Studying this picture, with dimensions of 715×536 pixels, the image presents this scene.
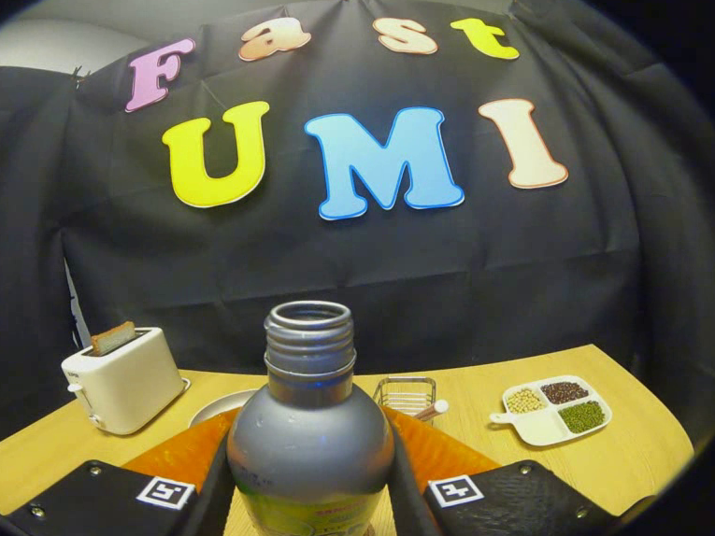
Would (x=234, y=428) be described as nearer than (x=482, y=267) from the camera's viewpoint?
Yes

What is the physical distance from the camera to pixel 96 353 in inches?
14.16

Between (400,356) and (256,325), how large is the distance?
34.2cm

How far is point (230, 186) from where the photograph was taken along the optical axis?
2.158ft

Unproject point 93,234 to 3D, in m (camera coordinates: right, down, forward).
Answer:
(-0.814, -0.144, 0.696)

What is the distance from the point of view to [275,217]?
654mm

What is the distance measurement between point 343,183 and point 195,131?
0.44 metres

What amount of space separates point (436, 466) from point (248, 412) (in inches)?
2.83

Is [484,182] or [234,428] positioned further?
[484,182]

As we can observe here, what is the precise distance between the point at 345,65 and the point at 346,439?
85.0 centimetres

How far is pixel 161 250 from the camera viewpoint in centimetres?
68.0

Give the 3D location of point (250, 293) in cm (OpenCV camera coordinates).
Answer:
(-24.3, 6.6, 66.9)

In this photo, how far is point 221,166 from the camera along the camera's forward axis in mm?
656

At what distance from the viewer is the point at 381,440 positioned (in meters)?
0.09

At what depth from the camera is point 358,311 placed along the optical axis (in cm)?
65.5

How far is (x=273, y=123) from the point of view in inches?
25.21

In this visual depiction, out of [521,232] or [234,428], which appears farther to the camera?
[521,232]
